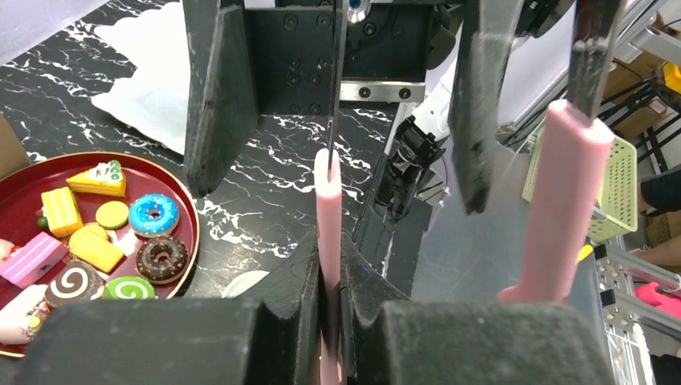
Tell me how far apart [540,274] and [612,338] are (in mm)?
749

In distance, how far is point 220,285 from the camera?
20.10 inches

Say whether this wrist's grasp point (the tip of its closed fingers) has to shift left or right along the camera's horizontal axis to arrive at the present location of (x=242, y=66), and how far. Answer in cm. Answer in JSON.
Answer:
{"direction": "left", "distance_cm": 3.6}

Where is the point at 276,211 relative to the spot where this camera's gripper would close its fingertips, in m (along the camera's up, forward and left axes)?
(-0.009, 0.451, 0.097)

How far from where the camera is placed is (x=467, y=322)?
32 millimetres

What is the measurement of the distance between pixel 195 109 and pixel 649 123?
11.009 ft

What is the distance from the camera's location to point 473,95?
10.9 cm

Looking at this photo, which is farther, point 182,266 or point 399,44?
point 182,266

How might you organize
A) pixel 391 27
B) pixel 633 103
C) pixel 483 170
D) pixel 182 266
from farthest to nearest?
pixel 633 103 > pixel 182 266 > pixel 391 27 > pixel 483 170

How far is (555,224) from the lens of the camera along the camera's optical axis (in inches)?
3.43

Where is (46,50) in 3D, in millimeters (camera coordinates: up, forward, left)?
(281, 662, 554)

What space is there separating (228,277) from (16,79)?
53.3cm

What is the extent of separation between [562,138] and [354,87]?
4.36 inches

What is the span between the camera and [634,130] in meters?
2.547

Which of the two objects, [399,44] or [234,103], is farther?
[399,44]

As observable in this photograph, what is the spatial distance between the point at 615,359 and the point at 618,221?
0.265 meters

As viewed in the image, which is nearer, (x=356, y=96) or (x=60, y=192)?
(x=356, y=96)

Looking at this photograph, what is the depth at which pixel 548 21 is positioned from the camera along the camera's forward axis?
41.7 centimetres

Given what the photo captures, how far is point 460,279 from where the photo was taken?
2.033 ft

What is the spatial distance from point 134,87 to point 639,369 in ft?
3.472

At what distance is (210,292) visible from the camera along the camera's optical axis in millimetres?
502

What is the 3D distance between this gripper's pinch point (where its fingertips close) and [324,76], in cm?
7.7

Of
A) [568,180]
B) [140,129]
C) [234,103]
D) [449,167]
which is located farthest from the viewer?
[449,167]

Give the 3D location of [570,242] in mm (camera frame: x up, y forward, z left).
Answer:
(-12, 86, -59)

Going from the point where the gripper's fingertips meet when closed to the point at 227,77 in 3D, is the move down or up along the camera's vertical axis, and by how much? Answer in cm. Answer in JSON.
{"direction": "up", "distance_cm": 6.1}

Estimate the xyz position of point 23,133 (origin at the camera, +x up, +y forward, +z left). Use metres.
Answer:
(0.102, 0.560, 0.507)

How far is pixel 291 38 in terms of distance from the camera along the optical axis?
157 millimetres
